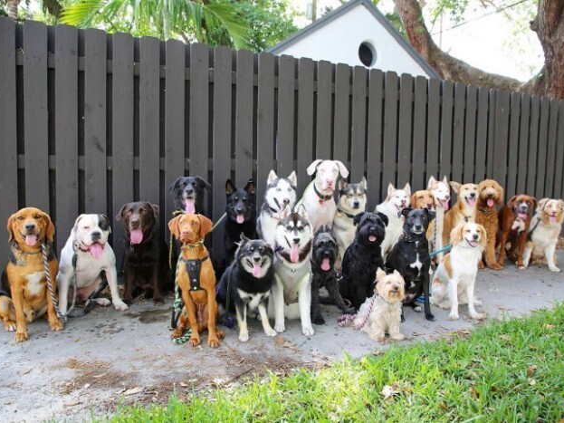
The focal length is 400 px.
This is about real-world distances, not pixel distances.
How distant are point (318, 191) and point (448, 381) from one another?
281 cm

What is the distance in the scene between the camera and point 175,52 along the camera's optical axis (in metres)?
5.03

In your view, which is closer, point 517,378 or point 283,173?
point 517,378

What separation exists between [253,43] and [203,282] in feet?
44.0

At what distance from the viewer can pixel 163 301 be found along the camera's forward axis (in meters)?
4.51

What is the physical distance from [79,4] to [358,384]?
389 inches

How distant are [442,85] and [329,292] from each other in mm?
4479

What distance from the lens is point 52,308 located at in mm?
3726

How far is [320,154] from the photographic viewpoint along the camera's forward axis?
590 centimetres

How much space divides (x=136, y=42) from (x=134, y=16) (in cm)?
511

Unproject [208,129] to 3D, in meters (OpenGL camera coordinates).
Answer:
(-0.96, 1.08, -5.30)

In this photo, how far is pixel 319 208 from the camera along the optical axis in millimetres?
5006

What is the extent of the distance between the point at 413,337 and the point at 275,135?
3.26 meters

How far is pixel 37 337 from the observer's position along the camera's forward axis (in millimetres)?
3511

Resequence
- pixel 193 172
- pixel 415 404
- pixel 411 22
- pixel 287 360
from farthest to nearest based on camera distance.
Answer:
pixel 411 22, pixel 193 172, pixel 287 360, pixel 415 404

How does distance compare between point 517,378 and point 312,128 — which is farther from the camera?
point 312,128

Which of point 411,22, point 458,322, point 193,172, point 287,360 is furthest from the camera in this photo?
point 411,22

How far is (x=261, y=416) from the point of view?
2377 mm

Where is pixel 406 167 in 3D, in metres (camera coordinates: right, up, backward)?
(2.00, 0.72, -6.53)

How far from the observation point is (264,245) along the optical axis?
353 centimetres

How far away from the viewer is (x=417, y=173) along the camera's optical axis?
6.64 m

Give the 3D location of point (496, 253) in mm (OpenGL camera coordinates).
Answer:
(3372, -655, -6348)

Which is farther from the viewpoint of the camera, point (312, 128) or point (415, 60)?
point (415, 60)
